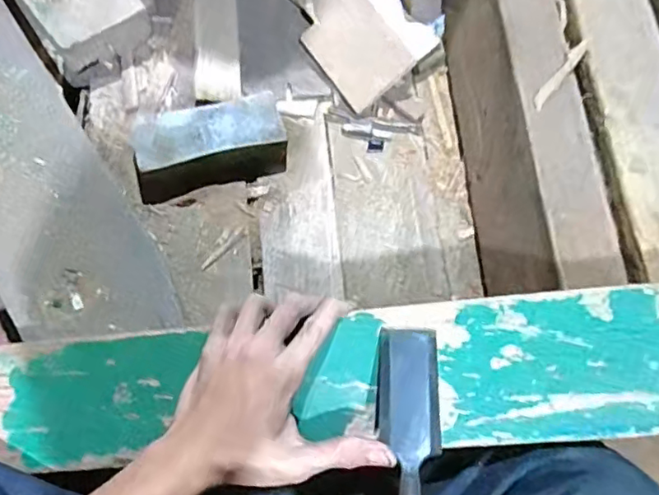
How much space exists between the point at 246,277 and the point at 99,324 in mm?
171

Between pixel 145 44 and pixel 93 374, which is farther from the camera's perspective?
pixel 145 44

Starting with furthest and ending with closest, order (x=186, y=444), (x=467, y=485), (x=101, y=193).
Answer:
(x=101, y=193), (x=467, y=485), (x=186, y=444)

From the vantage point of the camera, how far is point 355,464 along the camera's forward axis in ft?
1.139

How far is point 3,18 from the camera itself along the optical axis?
23.82 inches

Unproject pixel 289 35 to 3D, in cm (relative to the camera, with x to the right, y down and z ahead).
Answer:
(-5.2, -25.5, 72.6)

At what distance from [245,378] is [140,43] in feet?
1.637

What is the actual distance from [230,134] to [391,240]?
20.9 centimetres

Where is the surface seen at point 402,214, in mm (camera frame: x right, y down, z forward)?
(78, -34, 662)

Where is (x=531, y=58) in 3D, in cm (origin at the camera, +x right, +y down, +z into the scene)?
(18.8, -17.7, 59.7)

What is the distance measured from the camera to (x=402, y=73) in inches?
27.30

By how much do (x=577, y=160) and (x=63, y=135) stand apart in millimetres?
484

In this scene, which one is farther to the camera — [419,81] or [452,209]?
[419,81]

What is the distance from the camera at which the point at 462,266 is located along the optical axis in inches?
25.38

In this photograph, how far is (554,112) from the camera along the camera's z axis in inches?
22.46

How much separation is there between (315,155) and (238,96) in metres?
0.109

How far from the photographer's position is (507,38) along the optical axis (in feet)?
1.997

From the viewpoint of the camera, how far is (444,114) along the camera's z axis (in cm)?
72.0

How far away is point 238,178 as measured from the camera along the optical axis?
0.656 m

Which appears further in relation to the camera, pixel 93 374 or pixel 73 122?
pixel 73 122

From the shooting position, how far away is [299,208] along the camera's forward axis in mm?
651

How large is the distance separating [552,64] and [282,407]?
431 millimetres

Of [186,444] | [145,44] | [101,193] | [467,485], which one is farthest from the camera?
[145,44]
